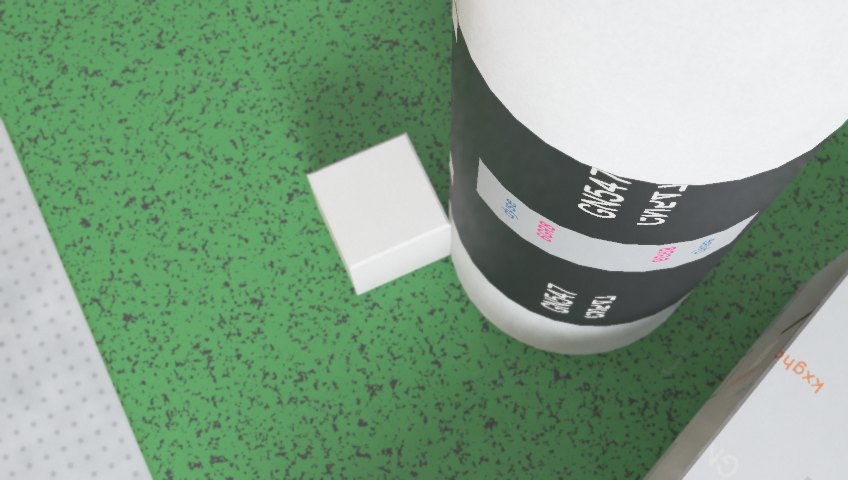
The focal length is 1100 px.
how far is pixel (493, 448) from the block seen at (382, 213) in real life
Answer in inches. about 3.0 inches
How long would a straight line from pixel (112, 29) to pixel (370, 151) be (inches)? about 4.2 inches
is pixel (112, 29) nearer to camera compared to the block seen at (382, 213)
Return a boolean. false
